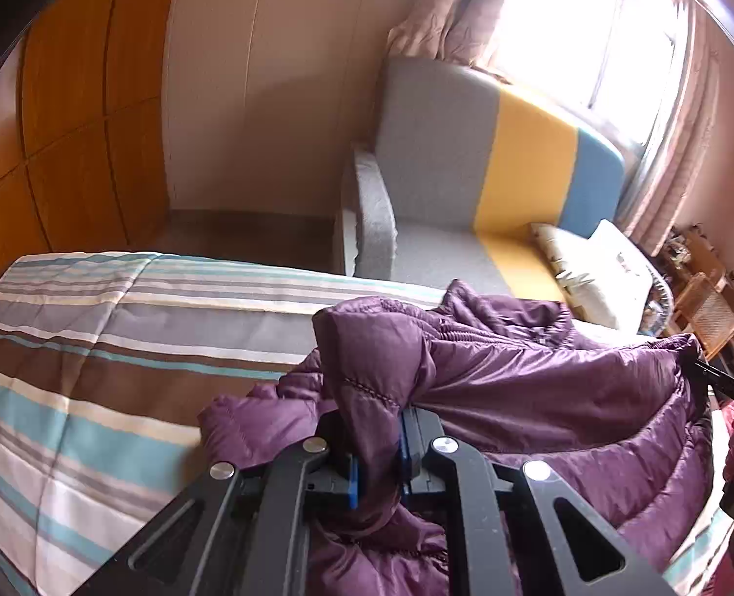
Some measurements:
(1) Which sits further from the lens, the spot at pixel (214, 271) or the spot at pixel (401, 143)?
Solution: the spot at pixel (401, 143)
(2) What's the distance from my viewpoint to the spot at pixel (433, 279)?
Solution: 70.6 cm
(3) Need the farther of the spot at pixel (388, 222) and the spot at pixel (418, 106) from the camera.
Solution: the spot at pixel (418, 106)
